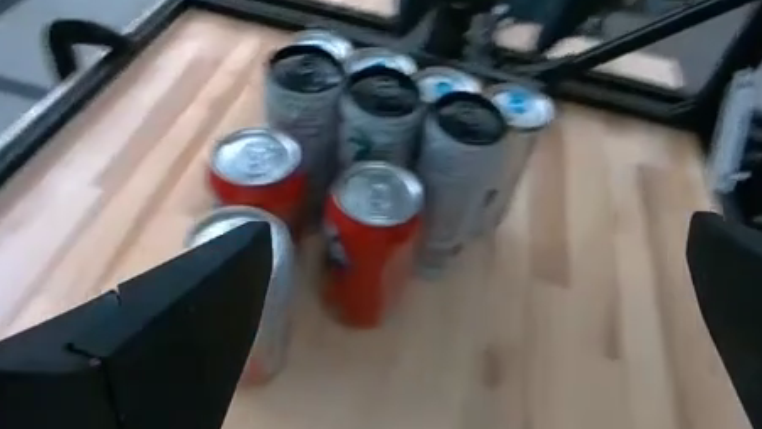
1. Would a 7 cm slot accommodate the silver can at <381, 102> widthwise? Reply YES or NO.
YES.
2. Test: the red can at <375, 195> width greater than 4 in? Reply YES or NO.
NO.
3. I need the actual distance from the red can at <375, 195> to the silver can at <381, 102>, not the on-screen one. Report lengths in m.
0.065 m.
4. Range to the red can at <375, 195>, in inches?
13.9 in.
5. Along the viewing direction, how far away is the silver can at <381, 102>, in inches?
14.7 in.
